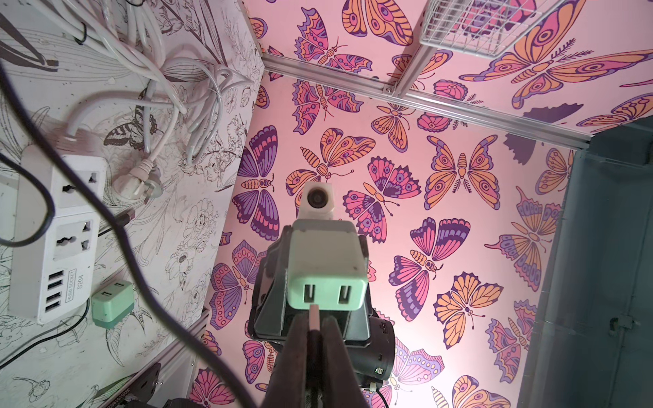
[request] Report the depth value at the point at column 357, row 367. Reply in plain English.
[reply] Relative to the camera, the point at column 357, row 367 sits at a depth of 0.237 m.
[request] Give an estimate of the distance between the point at column 357, row 367 and the point at column 194, row 299. Reply in plain English.
[reply] The estimated distance from the point at column 194, row 299 to the point at column 357, row 367 is 0.499 m.
[request] The point at column 110, row 367 is how far from the camera? Reply in plain English.
[reply] The depth at the point at column 110, row 367 is 0.359 m.
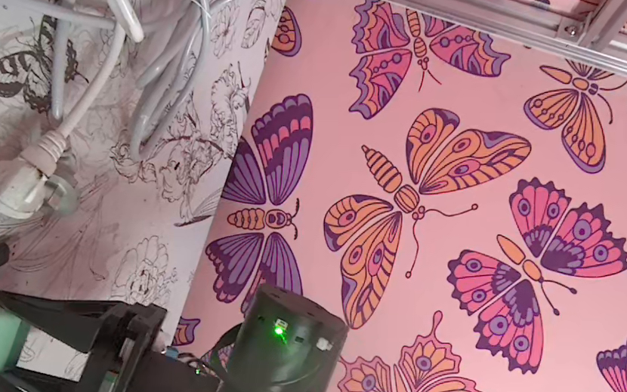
[request] Report the depth value at the point at column 449, row 53. Reply in plain English.
[reply] Relative to the camera, the point at column 449, row 53 sits at a depth of 0.710 m.
[request] Give an estimate of the distance between the point at column 291, row 84 and the point at column 371, row 46. Reply in plain English.
[reply] The estimated distance from the point at column 371, row 46 to the point at column 291, row 84 is 0.121 m.
[request] The point at column 1, row 300 is how far from the camera? Reply in plain English.
[reply] The depth at the point at column 1, row 300 is 0.330 m.
